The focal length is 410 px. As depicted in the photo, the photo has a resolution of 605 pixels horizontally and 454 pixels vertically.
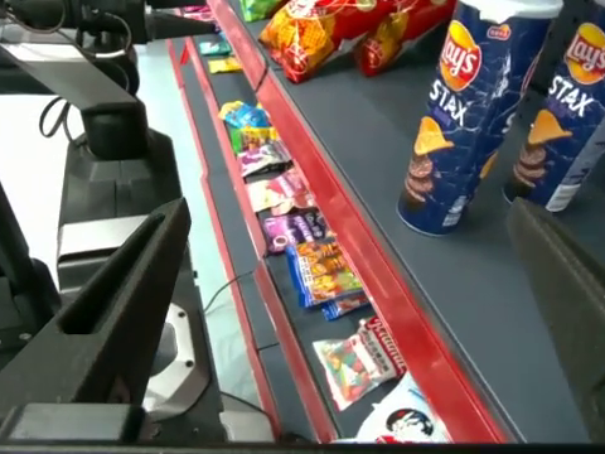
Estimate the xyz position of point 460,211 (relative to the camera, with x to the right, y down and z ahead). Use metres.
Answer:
(0.143, -0.014, 0.367)

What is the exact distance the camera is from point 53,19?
455mm

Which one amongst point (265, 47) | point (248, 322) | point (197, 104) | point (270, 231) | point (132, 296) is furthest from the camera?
point (197, 104)

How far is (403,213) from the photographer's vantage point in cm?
39.8

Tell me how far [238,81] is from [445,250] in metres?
1.241

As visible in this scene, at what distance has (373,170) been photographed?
47.4 centimetres

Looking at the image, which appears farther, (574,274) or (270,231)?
(270,231)

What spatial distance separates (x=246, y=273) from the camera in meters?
1.346

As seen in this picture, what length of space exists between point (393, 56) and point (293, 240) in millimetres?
437

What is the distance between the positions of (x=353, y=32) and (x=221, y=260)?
3.408ft

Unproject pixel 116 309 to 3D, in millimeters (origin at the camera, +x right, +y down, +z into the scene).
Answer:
(-38, 17, 85)

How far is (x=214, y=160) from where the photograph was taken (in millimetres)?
1730

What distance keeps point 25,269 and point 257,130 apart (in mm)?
960

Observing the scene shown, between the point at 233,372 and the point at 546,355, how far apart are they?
1057 millimetres

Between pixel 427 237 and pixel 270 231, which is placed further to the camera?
pixel 270 231

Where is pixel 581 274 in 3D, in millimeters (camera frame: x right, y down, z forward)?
(62, 11, 89)

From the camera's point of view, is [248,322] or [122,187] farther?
[248,322]

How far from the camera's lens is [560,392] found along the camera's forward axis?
313mm

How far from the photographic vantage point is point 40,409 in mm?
65

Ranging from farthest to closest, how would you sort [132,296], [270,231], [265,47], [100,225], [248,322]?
[248,322], [270,231], [265,47], [100,225], [132,296]

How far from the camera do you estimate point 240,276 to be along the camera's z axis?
134.1cm

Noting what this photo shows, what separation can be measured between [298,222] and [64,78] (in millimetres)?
566

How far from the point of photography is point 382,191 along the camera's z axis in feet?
1.456
